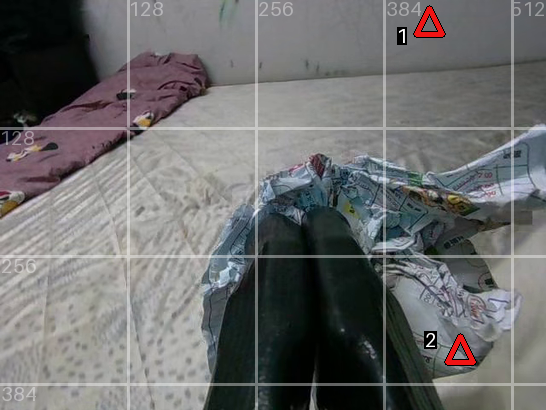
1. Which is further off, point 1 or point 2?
point 1
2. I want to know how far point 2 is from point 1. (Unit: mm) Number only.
1215
